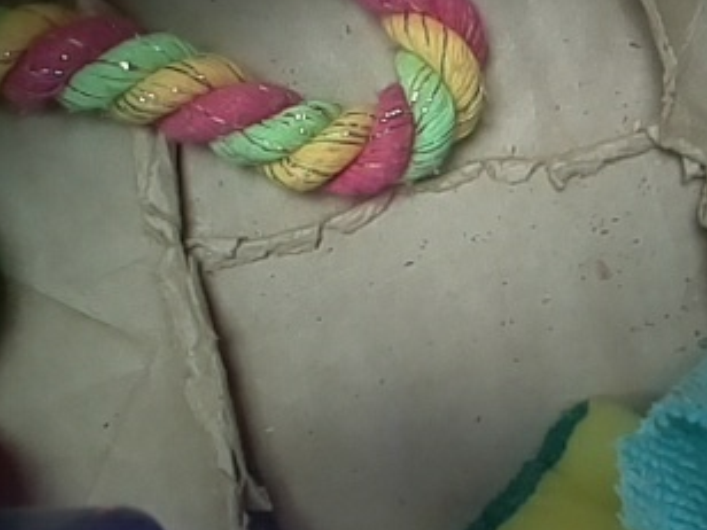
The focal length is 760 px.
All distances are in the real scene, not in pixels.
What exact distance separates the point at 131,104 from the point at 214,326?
0.149 feet

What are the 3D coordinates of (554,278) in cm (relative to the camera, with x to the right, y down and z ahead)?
(4.1, 0.3, 15.3)

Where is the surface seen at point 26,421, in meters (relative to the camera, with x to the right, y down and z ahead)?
(-0.068, 0.032, 0.162)

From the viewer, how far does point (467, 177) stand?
0.501 ft

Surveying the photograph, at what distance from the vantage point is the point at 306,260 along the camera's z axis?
156 millimetres

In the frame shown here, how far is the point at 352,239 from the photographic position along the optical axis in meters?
0.156

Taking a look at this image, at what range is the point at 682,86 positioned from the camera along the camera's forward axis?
15.2 cm

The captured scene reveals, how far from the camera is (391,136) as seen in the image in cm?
14.4

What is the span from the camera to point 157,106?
0.144 m

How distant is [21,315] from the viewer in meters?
0.161

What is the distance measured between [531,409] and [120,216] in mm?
92

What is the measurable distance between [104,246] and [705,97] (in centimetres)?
12.8

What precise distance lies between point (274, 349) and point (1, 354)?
0.056 m

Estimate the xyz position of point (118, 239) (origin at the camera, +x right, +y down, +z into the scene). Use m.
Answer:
(-0.047, -0.005, 0.159)

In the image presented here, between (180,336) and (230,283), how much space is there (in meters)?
0.015

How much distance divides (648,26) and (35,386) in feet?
0.480

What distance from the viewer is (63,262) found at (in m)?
0.160

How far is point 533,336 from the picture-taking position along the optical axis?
0.154 meters
